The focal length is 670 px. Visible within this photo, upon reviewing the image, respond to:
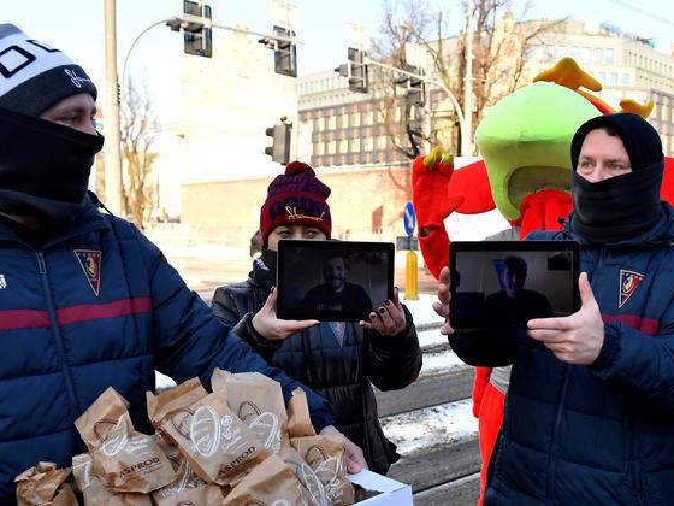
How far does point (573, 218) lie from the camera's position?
2.34m

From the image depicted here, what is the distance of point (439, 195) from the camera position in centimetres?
354

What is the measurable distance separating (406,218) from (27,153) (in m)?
12.0

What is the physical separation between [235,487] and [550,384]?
46.3 inches

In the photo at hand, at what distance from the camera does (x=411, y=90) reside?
1709cm

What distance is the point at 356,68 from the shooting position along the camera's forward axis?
15.5m

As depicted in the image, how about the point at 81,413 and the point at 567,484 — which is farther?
the point at 567,484

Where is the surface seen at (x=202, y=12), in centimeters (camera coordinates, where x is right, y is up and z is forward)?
(-237, 424, 1185)

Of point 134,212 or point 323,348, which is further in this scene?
point 134,212

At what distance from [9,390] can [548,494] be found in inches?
62.5

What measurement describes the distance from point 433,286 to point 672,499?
1707 cm

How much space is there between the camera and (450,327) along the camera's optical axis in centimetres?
205

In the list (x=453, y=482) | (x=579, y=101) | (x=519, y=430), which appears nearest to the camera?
(x=519, y=430)

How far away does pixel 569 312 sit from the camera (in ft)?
6.15

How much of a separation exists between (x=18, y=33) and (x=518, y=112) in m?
2.60

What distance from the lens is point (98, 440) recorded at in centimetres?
144

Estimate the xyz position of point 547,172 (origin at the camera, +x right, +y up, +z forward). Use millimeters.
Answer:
(1146, 437, 3718)

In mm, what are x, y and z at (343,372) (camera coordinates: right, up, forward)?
(24, -451, 2543)

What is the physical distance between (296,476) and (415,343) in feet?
3.96

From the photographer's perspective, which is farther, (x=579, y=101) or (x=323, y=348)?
(x=579, y=101)

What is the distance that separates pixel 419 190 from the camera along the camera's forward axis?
3528 mm

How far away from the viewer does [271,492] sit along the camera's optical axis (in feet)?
4.39

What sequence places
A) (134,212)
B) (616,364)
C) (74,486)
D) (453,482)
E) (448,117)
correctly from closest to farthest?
(74,486)
(616,364)
(453,482)
(448,117)
(134,212)
